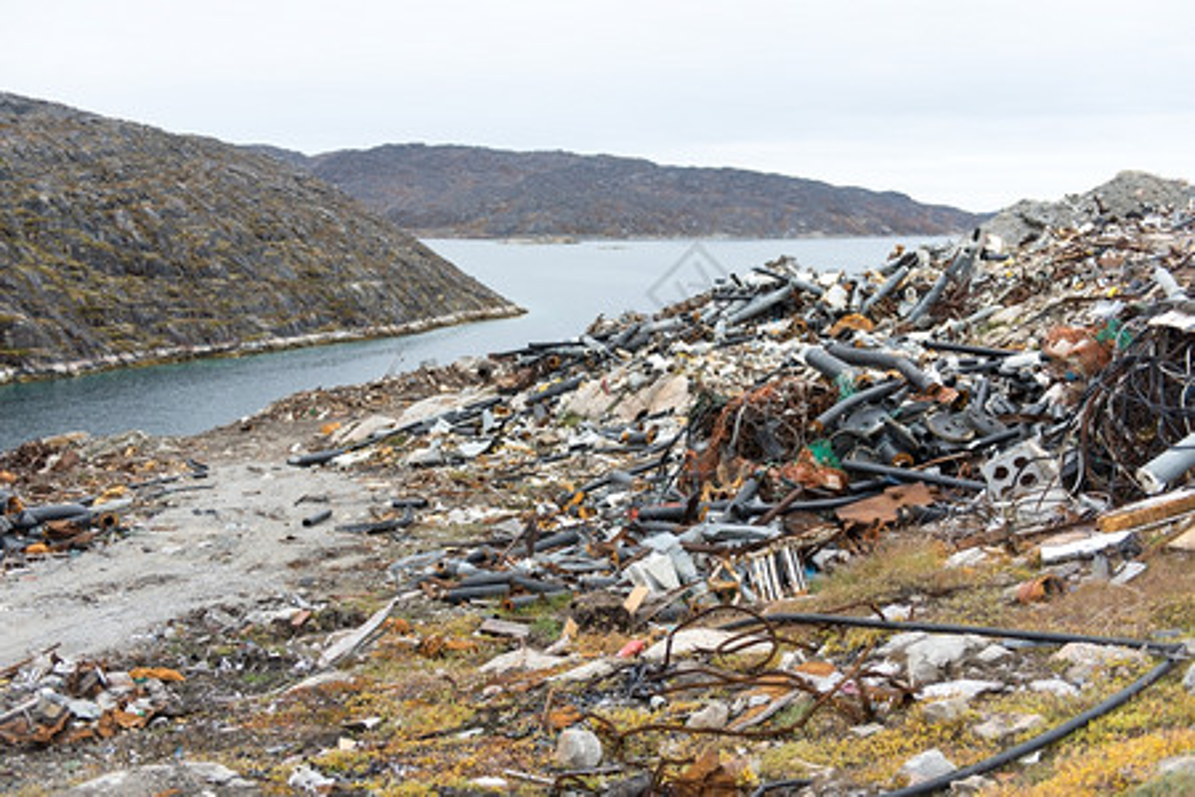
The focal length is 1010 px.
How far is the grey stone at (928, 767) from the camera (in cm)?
401.4
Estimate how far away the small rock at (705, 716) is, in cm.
523.0
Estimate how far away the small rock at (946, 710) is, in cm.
452.0
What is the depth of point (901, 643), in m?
5.678
